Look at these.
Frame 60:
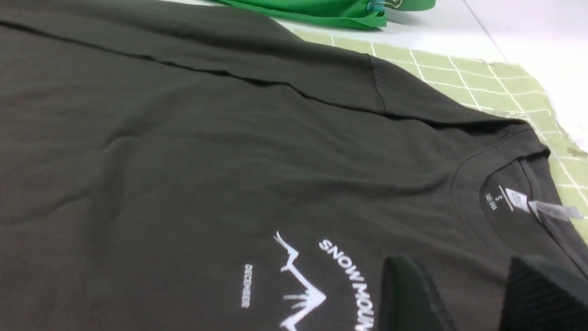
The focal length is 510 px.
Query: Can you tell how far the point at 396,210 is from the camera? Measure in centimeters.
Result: 37.9 centimetres.
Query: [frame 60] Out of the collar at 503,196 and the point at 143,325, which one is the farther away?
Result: The collar at 503,196.
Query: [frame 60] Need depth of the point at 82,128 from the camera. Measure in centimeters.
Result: 37.6 centimetres.
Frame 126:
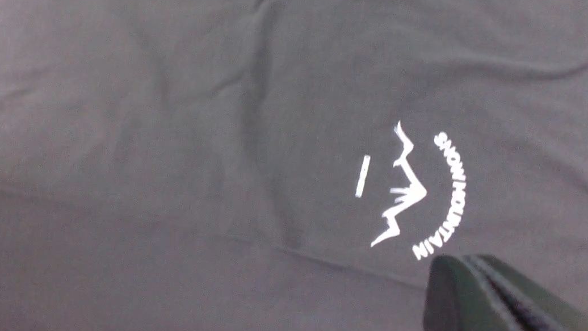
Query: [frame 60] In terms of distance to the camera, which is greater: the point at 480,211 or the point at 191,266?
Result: The point at 480,211.
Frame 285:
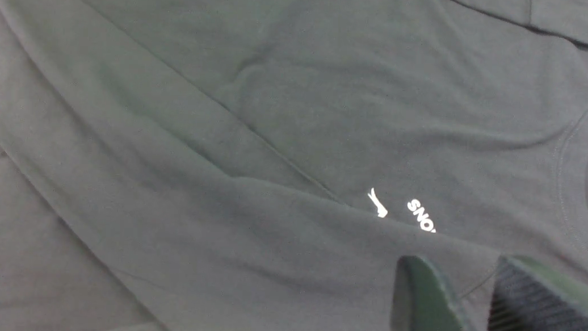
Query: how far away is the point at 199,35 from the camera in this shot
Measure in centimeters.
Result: 41.7 centimetres.
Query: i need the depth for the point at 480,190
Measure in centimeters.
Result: 39.7 centimetres.
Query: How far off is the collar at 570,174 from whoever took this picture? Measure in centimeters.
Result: 40.8 centimetres.
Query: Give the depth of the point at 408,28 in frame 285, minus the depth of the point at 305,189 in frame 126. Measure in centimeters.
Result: 7.0 centimetres.
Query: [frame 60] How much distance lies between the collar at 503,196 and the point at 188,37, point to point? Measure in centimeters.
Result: 33.7 centimetres.
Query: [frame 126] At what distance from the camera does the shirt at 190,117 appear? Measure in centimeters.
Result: 37.4 centimetres.
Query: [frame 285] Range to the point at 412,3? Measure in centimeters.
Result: 44.7 centimetres.
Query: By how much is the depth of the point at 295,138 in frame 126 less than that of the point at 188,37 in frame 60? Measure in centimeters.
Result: 15.5 centimetres.
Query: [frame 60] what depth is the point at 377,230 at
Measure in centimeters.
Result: 35.5 centimetres.
